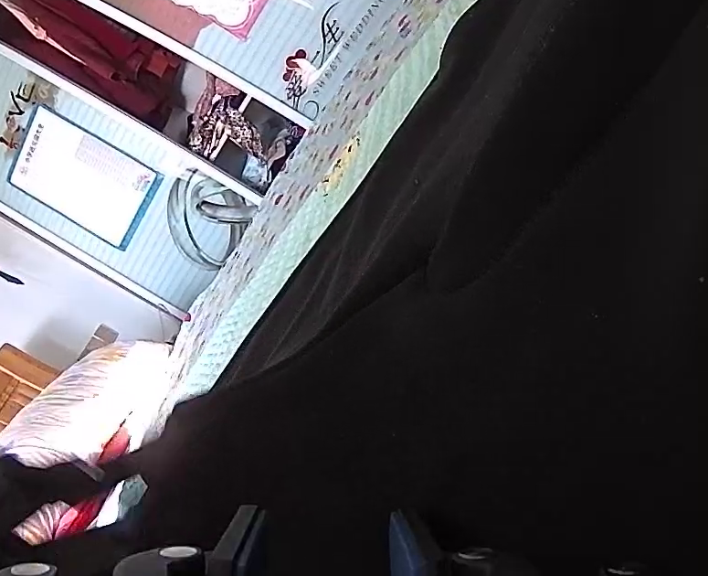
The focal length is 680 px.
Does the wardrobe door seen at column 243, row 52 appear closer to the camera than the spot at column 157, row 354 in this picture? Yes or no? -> no
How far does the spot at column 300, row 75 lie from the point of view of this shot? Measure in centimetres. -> 232.4 cm
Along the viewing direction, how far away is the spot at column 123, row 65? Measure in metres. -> 2.430 m
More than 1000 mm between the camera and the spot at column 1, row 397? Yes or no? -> yes
